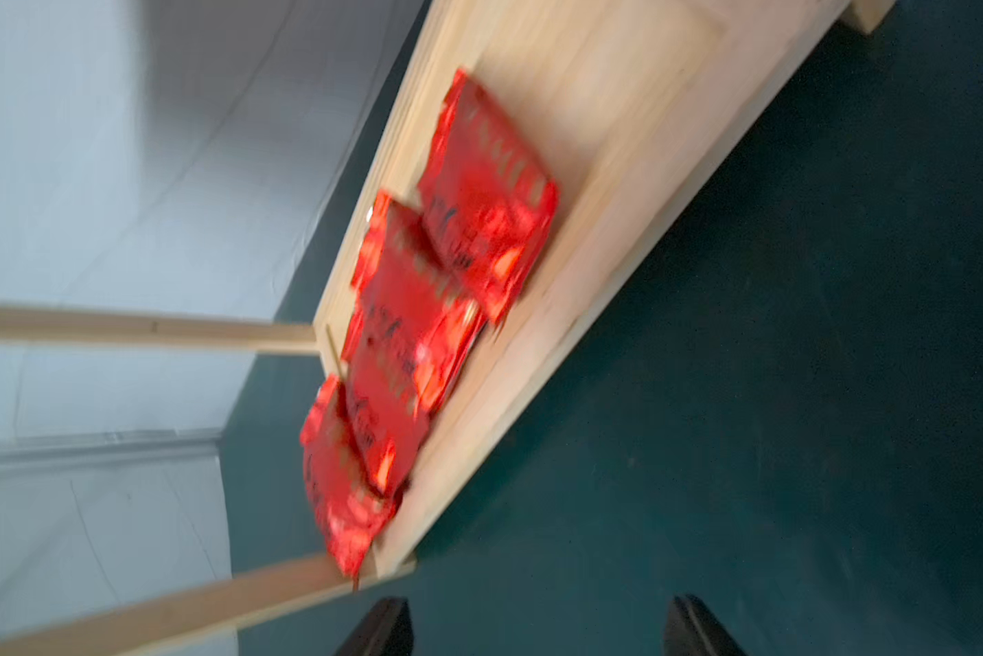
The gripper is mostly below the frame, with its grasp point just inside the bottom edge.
Q1. How far to the left or right of where the gripper is pointing is the shiny red foil tea bag seen at (486, 185)? Tell me briefly.
A1. 0.5 inches left, roughly.

Q2. Guess how far the shiny red foil tea bag seen at (486, 185) is from the lens. Tell me briefly.
A2. 6.3 inches or so.

Q3. wrist view, how much up or down to line the jaws with the shiny red foil tea bag seen at (486, 185)? Tell me briefly.
A3. That's 2.7 inches up, gripper frame.

